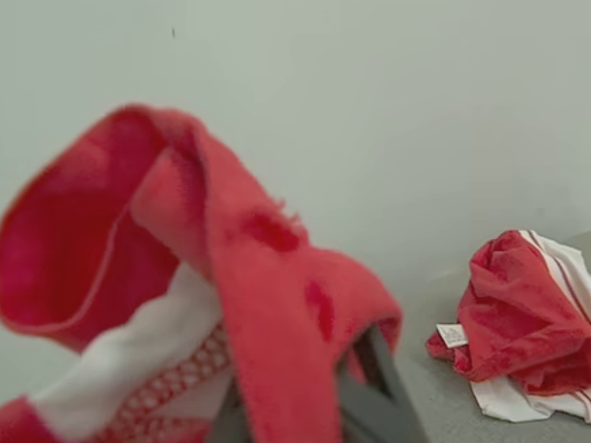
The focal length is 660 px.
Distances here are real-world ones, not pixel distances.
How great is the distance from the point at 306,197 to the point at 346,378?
84.9 centimetres

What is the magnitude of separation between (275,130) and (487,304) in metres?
0.37

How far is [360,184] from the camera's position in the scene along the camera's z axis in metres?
1.00

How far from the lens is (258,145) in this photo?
0.85 metres

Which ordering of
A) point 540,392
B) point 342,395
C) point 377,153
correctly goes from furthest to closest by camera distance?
point 377,153, point 540,392, point 342,395

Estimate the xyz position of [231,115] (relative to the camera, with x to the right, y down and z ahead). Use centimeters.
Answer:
(-7.6, -12.9, 80.8)

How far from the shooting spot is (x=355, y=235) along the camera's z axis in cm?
103.0

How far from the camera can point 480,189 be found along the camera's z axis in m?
1.22

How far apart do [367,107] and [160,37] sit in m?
0.35

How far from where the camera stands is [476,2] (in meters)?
1.03

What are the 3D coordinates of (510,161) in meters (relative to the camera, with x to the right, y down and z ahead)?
(0.408, -0.114, 1.252)

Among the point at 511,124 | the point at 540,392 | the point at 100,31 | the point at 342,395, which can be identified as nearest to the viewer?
the point at 342,395

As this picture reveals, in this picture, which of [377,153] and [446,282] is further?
[377,153]

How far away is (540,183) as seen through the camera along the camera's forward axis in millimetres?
1353

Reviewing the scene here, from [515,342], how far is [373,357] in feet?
1.64

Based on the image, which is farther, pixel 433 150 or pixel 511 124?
pixel 511 124

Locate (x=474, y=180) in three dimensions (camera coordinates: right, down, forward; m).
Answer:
(0.324, -0.075, 1.195)

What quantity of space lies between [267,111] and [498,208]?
24.80 inches

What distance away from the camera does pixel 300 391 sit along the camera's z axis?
3.08 inches

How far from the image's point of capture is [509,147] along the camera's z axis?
1.24 meters

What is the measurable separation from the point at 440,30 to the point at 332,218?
32.5cm

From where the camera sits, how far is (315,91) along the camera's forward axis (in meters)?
0.88

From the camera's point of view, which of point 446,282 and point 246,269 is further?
point 446,282
